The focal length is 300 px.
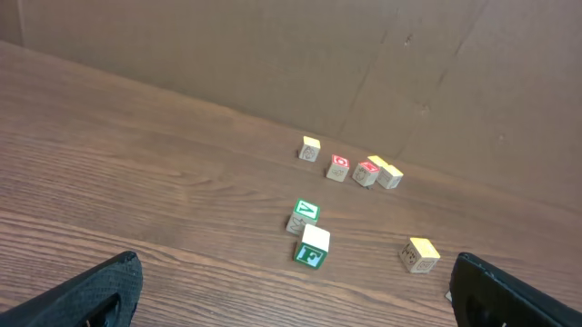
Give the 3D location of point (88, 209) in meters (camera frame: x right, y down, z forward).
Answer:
(-0.201, 0.045, 0.290)

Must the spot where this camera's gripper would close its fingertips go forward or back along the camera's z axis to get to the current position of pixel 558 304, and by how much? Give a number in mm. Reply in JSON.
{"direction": "back", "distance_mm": 33}

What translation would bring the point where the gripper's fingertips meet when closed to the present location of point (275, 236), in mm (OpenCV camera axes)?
(-17, 50, 245)

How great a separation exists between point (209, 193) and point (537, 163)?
72.5cm

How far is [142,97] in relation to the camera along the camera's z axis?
52.3 centimetres

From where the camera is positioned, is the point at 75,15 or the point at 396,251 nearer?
the point at 396,251

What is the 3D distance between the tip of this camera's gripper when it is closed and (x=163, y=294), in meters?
0.197

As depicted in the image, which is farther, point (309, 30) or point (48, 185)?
point (309, 30)

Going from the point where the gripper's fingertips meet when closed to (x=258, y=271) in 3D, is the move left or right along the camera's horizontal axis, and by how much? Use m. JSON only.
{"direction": "left", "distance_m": 0.032}

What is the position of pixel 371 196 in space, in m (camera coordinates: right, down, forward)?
(0.130, 0.053, 0.485)

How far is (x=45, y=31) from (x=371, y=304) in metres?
0.706

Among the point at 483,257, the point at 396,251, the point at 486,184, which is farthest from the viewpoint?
the point at 486,184

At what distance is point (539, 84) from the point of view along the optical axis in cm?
57.3

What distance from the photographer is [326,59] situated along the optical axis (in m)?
0.554

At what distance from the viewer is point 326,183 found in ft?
1.566

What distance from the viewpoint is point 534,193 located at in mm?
705

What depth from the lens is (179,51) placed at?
55.2cm

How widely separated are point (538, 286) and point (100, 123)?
26.23 inches

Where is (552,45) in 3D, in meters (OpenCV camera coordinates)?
(0.480, -0.218, 0.539)

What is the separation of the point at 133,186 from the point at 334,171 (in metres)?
0.290

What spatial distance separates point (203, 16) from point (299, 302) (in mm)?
490

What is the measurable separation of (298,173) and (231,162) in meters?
0.107

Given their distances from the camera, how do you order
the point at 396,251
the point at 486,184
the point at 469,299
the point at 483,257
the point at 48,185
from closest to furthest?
the point at 469,299, the point at 48,185, the point at 396,251, the point at 483,257, the point at 486,184

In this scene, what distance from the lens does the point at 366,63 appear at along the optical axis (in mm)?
555

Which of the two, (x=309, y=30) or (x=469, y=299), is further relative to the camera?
(x=309, y=30)

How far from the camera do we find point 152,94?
1.790 feet

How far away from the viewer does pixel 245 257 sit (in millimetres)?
302
